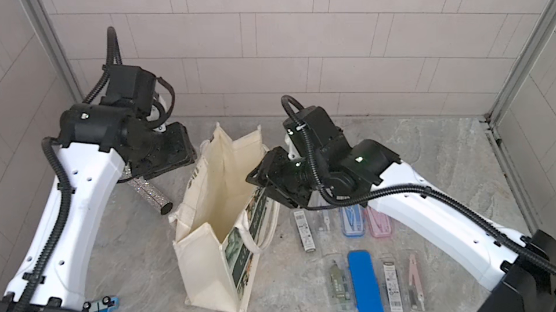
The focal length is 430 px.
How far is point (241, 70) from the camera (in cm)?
112.5
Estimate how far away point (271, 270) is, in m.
0.922
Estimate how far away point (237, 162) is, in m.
0.879
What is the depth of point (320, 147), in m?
0.597
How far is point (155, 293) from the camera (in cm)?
88.7
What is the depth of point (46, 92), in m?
1.036
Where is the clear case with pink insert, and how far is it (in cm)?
(417, 293), 88.1 cm
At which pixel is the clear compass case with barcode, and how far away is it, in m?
(393, 272), 0.903 m
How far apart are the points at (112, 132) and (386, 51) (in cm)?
79.4
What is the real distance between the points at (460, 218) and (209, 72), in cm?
79.8
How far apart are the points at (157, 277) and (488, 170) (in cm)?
85.1
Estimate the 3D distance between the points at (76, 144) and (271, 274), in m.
0.551
